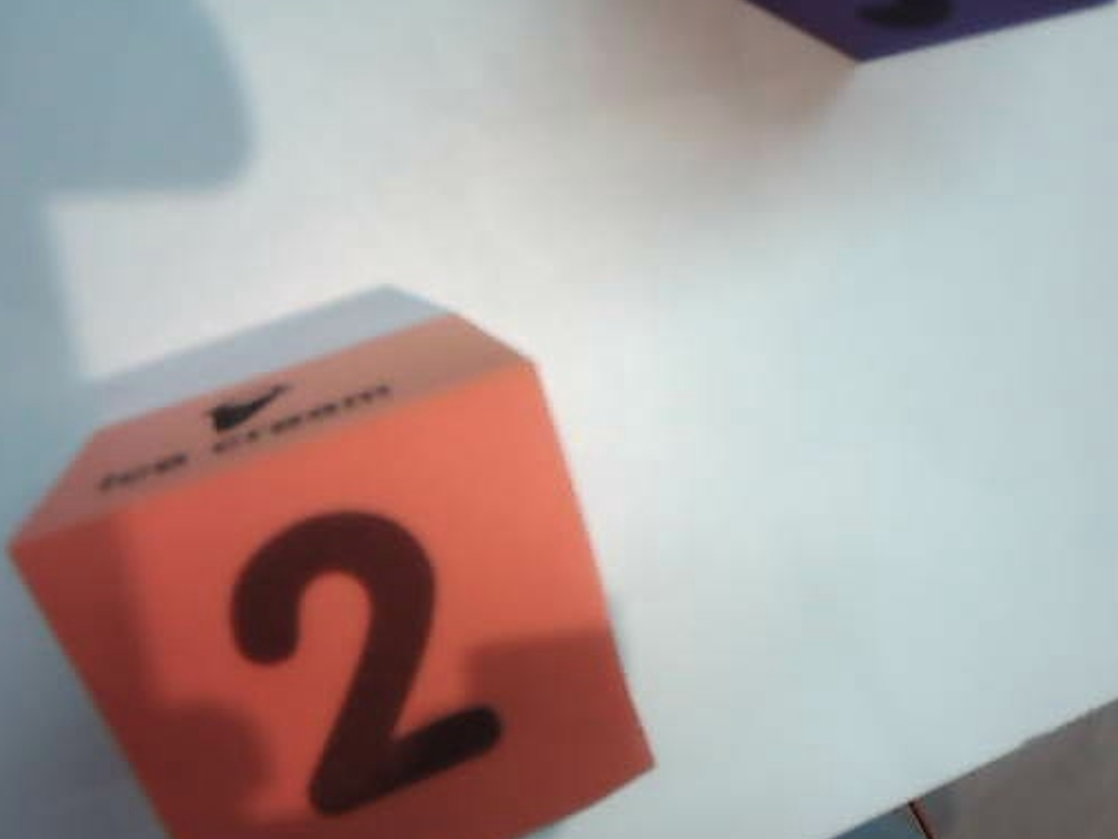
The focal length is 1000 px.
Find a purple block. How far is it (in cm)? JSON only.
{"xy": [871, 21], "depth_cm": 13.0}
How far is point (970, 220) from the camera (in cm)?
16.3
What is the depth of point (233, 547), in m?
0.094
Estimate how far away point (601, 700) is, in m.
0.111
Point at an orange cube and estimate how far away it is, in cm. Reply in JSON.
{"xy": [311, 578], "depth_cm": 9.7}
